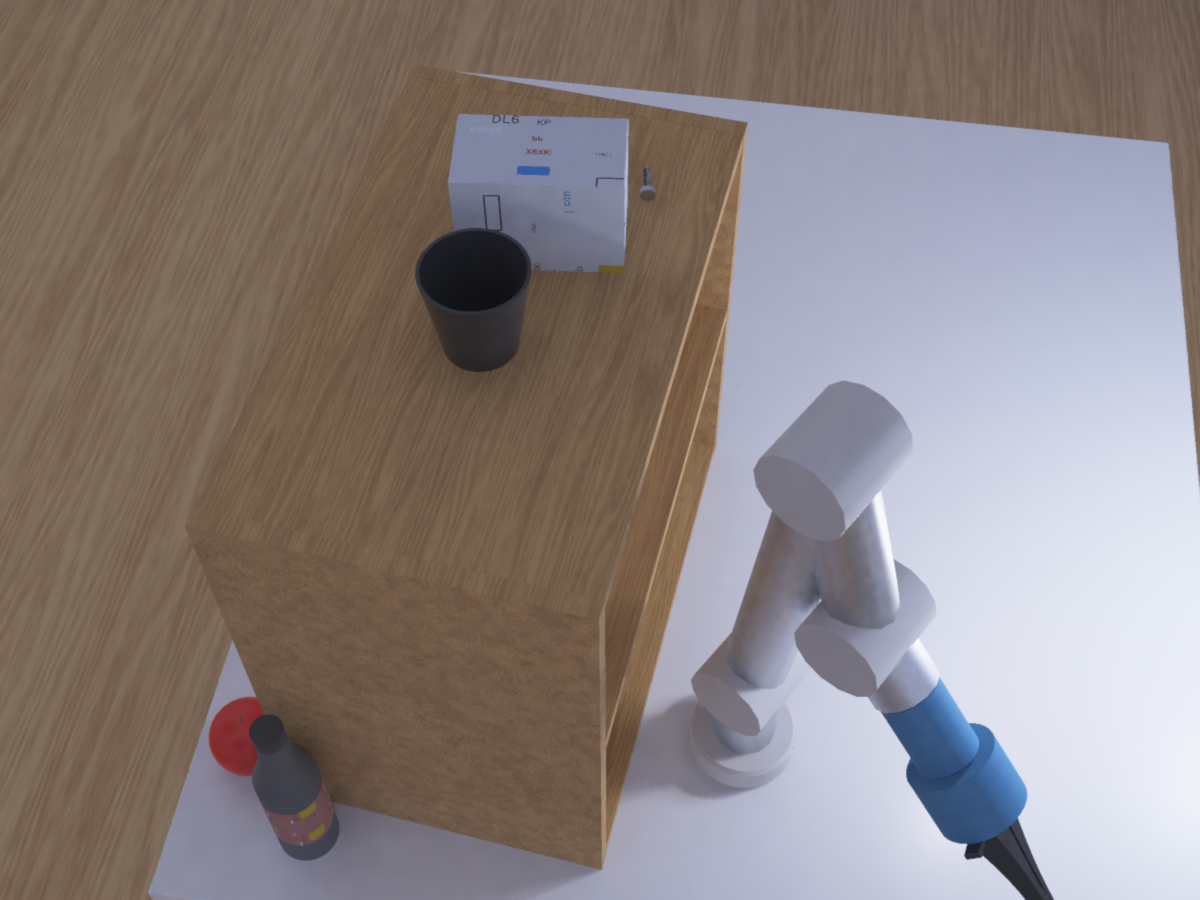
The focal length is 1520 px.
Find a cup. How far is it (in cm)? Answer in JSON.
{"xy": [475, 285], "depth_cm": 122.0}
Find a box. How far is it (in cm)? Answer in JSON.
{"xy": [545, 186], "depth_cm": 119.2}
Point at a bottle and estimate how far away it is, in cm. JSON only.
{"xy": [292, 792], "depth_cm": 136.9}
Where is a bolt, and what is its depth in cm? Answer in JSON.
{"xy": [647, 188], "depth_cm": 130.7}
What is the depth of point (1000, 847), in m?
1.30
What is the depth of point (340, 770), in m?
1.45
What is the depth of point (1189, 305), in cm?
299.3
